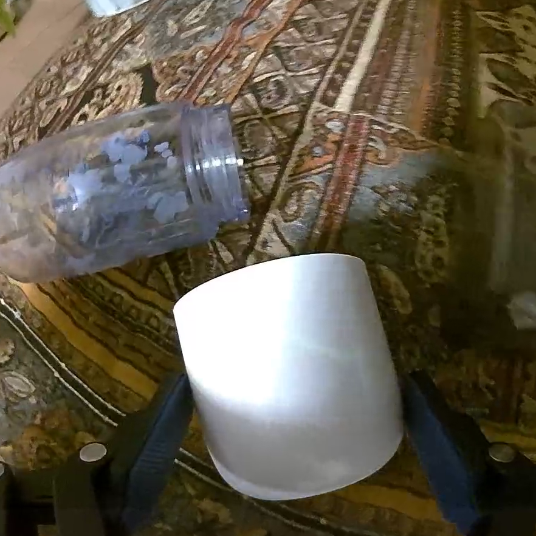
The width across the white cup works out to 59mm.
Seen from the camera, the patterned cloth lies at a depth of 216mm.
